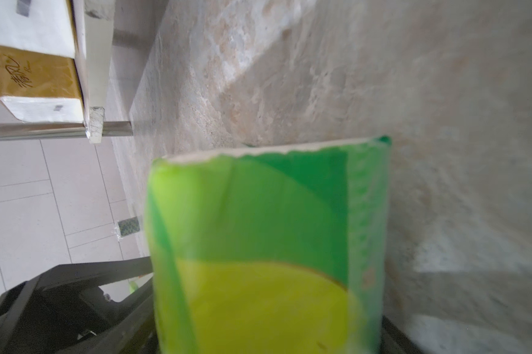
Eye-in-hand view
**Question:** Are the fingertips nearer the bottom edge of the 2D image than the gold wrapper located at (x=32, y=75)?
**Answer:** Yes

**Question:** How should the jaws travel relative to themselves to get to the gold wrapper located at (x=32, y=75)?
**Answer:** Left: 26.1 centimeters, up: 8.7 centimeters, forward: 20.1 centimeters

